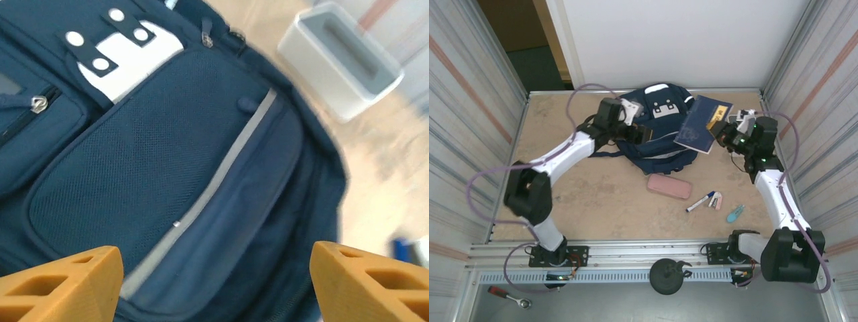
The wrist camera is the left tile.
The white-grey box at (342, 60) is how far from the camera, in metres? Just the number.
0.398
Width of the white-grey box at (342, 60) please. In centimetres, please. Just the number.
17.6
